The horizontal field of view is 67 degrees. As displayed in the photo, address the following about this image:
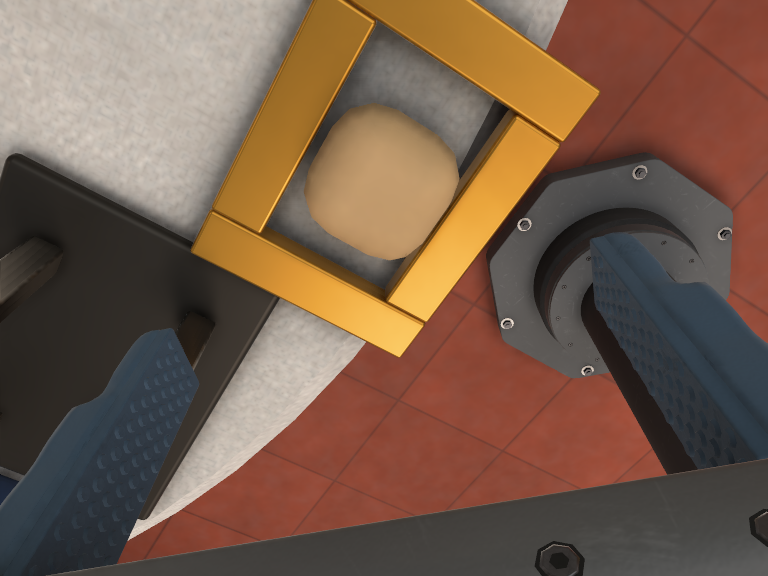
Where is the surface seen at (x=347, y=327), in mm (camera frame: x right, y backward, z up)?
(-19, -296, -20)

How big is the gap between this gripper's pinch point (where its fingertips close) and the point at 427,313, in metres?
0.140

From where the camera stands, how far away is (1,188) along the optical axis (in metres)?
0.268

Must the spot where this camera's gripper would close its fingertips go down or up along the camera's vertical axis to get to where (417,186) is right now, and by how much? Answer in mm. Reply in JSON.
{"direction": "up", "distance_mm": 48}

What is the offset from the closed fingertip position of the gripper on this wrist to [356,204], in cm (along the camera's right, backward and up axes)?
(-1.0, -7.9, 4.1)

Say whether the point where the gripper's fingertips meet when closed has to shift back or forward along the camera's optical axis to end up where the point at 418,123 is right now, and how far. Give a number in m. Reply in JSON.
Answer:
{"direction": "forward", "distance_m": 0.086}

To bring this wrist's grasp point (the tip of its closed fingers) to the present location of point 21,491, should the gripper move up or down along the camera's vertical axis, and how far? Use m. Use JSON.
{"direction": "down", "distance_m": 0.031}

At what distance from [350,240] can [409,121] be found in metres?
0.055

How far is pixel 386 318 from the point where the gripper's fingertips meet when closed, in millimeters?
140

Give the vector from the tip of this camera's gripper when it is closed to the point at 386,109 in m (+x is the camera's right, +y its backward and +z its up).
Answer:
(0.002, -0.080, 0.080)

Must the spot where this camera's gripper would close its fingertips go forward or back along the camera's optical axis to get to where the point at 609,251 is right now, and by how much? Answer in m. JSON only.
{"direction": "back", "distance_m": 0.020}

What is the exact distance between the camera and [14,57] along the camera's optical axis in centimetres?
25.0

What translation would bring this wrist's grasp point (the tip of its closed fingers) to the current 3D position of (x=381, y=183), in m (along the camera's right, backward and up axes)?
(0.000, -0.074, 0.049)

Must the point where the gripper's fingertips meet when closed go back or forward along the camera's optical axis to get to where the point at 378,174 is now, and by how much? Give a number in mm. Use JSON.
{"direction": "forward", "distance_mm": 73}

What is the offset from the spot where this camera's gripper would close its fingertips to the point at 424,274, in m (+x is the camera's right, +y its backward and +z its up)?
(0.021, -0.127, 0.014)

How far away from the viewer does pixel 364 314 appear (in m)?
0.293

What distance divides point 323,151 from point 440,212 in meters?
0.055

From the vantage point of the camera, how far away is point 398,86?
25.4 centimetres

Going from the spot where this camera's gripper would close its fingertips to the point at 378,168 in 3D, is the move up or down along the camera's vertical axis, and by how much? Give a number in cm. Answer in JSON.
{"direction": "up", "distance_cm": 5.4}

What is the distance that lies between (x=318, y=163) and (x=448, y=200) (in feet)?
0.184
